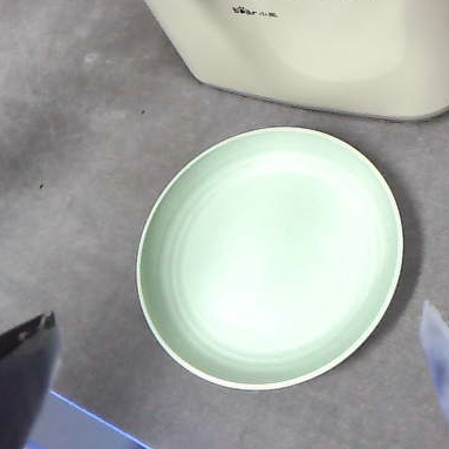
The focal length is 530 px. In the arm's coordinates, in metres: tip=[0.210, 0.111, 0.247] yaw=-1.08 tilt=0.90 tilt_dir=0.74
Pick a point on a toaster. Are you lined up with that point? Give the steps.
Toaster: pixel (360, 29)
Going straight down, the gripper lands at: (353, 436)
Offset right in the image ≈ 0.036 m
Offset up in the image ≈ 0.213 m
Image right, in the arm's axes = (cos(yaw), sin(yaw)) = (cos(-1.08), sin(-1.08)) = (0.471, -0.882)
Image up, in the arm's axes = (-sin(yaw), cos(yaw)) = (0.882, 0.471)
Move = offset right × image right + offset up × image up = 0.036 × (0.471, -0.882) + 0.213 × (0.882, 0.471) = (0.205, 0.069) m
New position = tip + move = (0.210, 0.111) + (0.205, 0.069) = (0.415, 0.180) m
Length of the move = √(0.205² + 0.069²) = 0.216 m
Lined up (within 0.02 m)? 0.216 ≥ 0.02, so no
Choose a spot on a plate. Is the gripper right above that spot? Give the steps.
Plate: pixel (272, 249)
Going straight down, the gripper lands at: (353, 436)
Offset right in the image ≈ -0.048 m
Offset up in the image ≈ 0.132 m
Image right, in the arm's axes = (cos(yaw), sin(yaw)) = (cos(-1.08), sin(-1.08)) = (0.471, -0.882)
Image up, in the arm's axes = (-sin(yaw), cos(yaw)) = (0.882, 0.471)
Move = offset right × image right + offset up × image up = -0.048 × (0.471, -0.882) + 0.132 × (0.882, 0.471) = (0.094, 0.105) m
New position = tip + move = (0.210, 0.111) + (0.094, 0.105) = (0.304, 0.216) m
Length of the move = √(0.094² + 0.105²) = 0.141 m
Lined up (within 0.02 m)? 0.141 ≥ 0.02, so no
